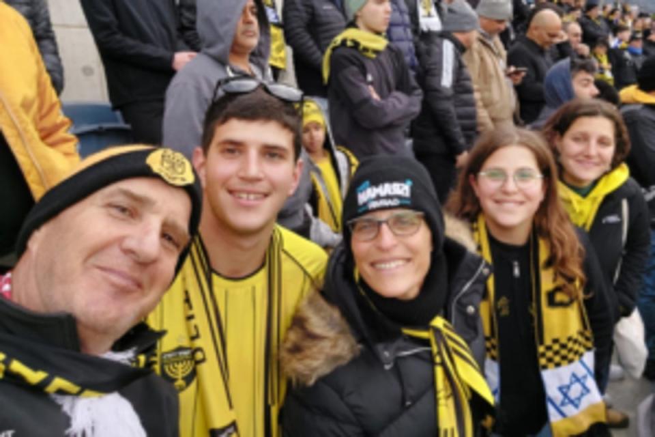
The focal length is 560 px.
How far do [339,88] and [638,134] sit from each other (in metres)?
2.27

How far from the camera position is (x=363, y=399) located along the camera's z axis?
1.77m

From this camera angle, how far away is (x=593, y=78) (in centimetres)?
472

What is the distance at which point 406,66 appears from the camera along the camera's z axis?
4371mm

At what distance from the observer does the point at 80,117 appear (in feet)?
14.5

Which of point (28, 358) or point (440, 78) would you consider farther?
point (440, 78)

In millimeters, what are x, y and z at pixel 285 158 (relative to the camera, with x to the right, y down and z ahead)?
(-162, -233, 2170)

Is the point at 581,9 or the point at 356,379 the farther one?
the point at 581,9

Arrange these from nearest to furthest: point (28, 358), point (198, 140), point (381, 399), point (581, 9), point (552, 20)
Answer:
1. point (28, 358)
2. point (381, 399)
3. point (198, 140)
4. point (552, 20)
5. point (581, 9)

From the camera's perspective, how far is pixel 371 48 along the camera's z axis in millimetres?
4137

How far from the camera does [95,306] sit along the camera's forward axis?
1.29 m

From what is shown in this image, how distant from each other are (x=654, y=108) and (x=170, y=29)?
3.70m

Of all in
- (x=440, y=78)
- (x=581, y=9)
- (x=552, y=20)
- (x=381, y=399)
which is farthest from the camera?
(x=581, y=9)

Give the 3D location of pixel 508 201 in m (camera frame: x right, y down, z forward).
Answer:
(0.86, -0.08, 2.67)

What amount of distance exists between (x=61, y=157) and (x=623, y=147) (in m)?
2.96

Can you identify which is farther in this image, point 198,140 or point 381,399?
point 198,140

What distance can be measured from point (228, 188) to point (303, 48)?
11.4 ft

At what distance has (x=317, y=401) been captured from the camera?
179 centimetres

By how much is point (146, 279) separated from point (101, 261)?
0.39ft

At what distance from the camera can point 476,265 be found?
2.20m

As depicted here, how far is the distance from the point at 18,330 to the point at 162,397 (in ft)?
1.51

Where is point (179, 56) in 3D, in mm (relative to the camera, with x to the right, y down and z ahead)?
(-926, -1015, 3521)

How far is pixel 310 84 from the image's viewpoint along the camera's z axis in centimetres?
552
